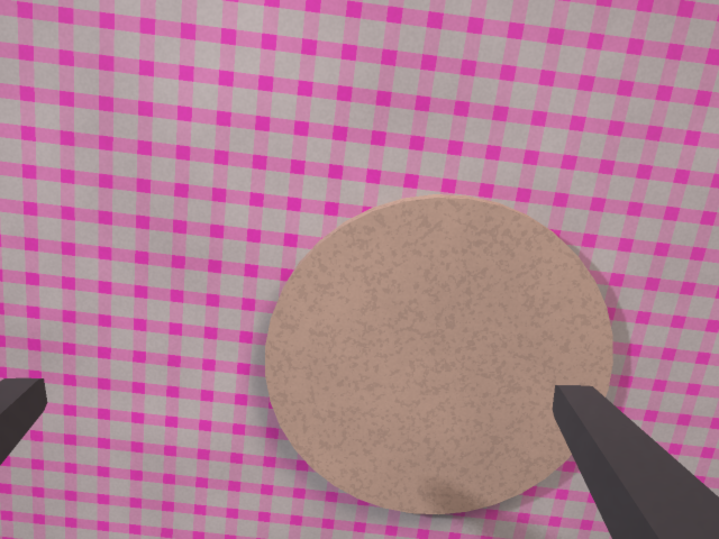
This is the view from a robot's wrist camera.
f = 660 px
[request] Let me know the depth of the coaster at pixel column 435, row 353. Report lengths in inches. Digits only.
[reply] 6.6
[request] The coaster sideways from the fingers: how far? Report lengths in inches. Digits only. Count right as positive.
[reply] +1.2
[request] What's the approach distance from the fingertips to the spot at pixel column 387, row 289? Report lengths in inches. Digits only.
[reply] 1.9
